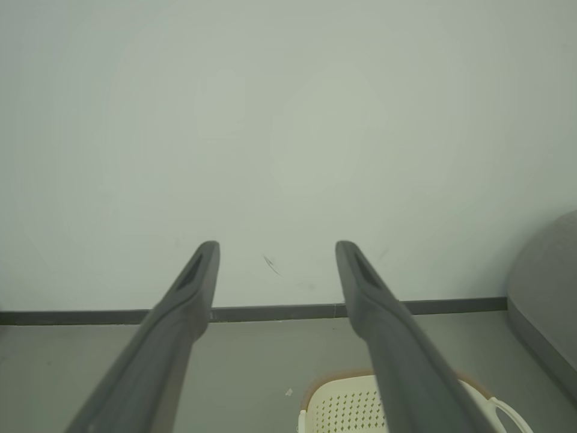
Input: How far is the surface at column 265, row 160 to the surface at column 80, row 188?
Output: Roughly 36.7 centimeters.
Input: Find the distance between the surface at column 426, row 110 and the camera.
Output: Somewhere near 51.0 centimeters.
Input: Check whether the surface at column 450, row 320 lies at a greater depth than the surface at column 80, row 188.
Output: Yes.
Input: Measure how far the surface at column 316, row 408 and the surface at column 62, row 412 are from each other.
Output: About 47.1 centimeters.
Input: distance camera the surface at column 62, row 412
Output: The surface at column 62, row 412 sits about 52.1 centimeters away.
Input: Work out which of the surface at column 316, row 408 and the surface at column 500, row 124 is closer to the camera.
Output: Looks like the surface at column 316, row 408.
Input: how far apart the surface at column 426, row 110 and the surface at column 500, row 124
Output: Best guess: 14.6 centimeters.
